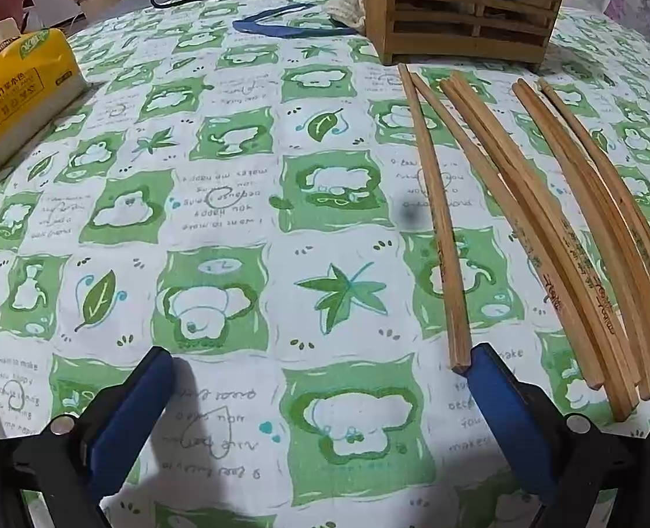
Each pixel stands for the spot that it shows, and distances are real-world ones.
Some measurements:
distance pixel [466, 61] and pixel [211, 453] 0.282 meters
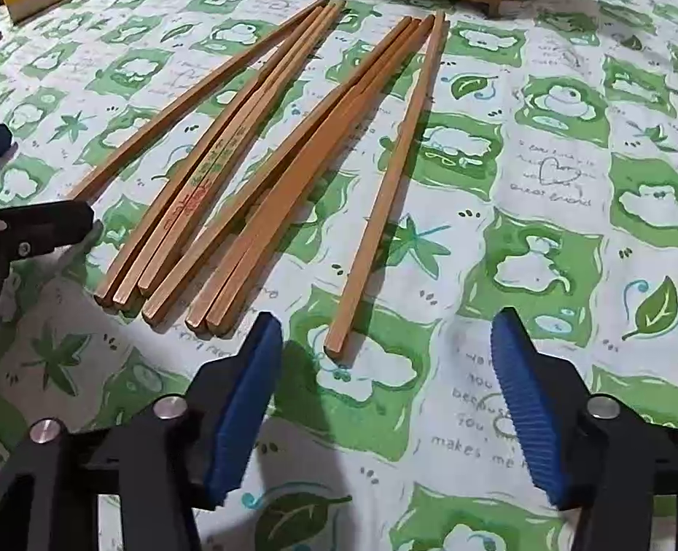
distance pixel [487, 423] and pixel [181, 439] 0.078 meters
